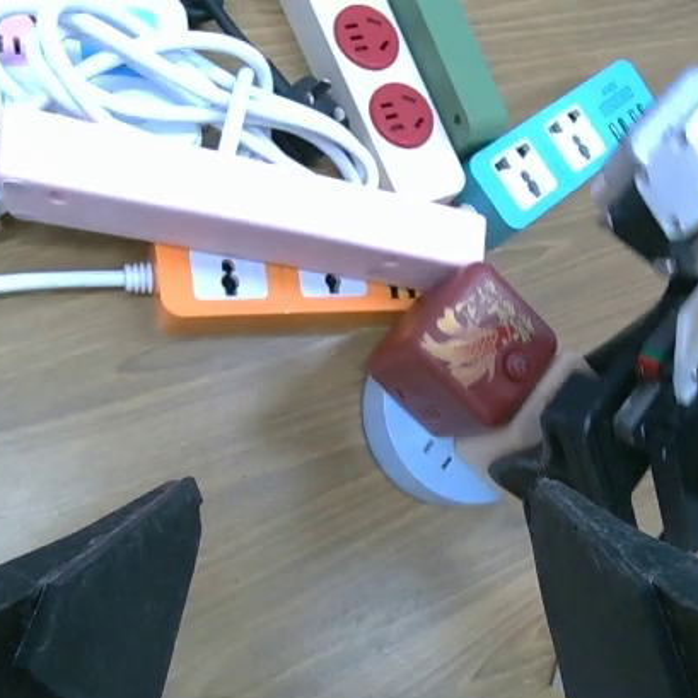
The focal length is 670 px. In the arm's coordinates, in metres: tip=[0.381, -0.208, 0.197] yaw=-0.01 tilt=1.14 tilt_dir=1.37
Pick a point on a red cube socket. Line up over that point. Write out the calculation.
Red cube socket: pixel (471, 349)
Spot straight below the gripper: (229, 528)
Gap right in the picture ~ 0.082 m
Gap up in the picture ~ 0.072 m
Picture right, in the arm's axes = (cos(yaw), sin(yaw)) = (cos(-0.01), sin(-0.01)) = (1.000, -0.010)
Picture up, in the arm's axes = (-sin(yaw), cos(yaw)) = (0.010, 1.000)
Move = gap right * picture right + gap up * picture up = 0.082 * (1.000, -0.010) + 0.072 * (0.010, 1.000) = (0.083, 0.071) m
New position = tip + move = (0.381, -0.208) + (0.083, 0.071) = (0.464, -0.137) m
Distance to move = sqrt(0.083**2 + 0.071**2) = 0.109 m
Lined up before the move (within 0.02 m)? 0.109 >= 0.02, so no
